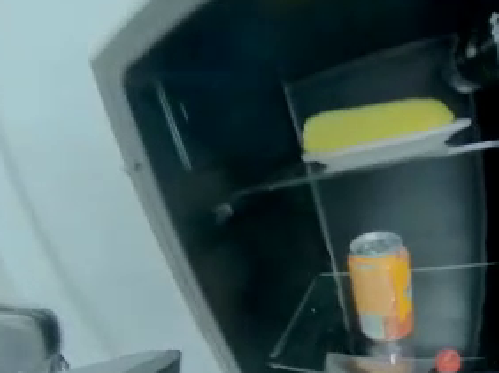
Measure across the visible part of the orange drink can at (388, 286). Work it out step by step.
Real size ~ 6.5 cm
Endpoints: (351, 291), (411, 284)
Size in pixels = sqrt((411 - 351)**2 + (291 - 284)**2) = 60 px
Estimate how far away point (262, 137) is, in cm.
35.5
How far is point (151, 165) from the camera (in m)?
0.219
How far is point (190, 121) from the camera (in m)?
0.253
